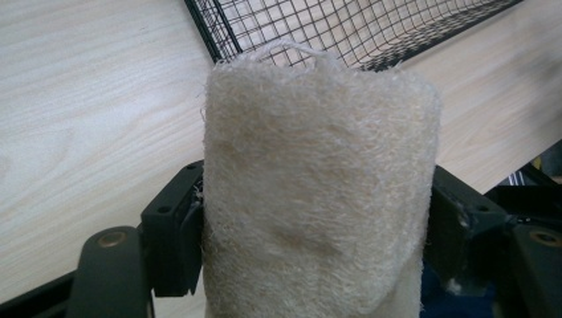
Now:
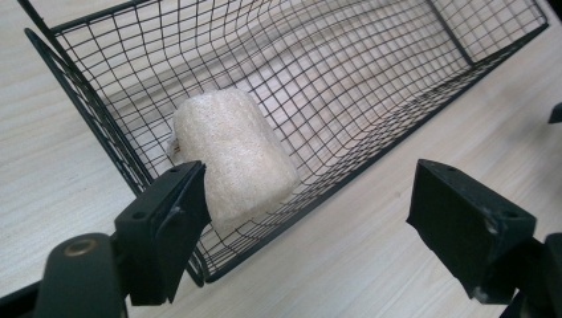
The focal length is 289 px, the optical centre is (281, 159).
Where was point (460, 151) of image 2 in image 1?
[474, 75]
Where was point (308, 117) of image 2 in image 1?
[351, 13]
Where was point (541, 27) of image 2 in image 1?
out of view
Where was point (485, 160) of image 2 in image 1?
[492, 88]
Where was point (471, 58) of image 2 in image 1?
out of view
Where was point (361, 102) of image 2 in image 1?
[401, 9]
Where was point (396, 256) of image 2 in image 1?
hidden
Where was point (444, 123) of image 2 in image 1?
[468, 46]
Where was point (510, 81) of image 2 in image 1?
[542, 16]
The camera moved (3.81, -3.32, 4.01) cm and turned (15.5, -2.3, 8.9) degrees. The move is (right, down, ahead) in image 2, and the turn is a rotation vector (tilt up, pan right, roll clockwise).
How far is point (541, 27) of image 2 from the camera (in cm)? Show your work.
In image 1: out of view, so can't triangulate
Estimated depth ≈ 25.8 cm
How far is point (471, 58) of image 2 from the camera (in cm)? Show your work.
In image 1: out of view, so can't triangulate
Estimated depth ≈ 33.8 cm
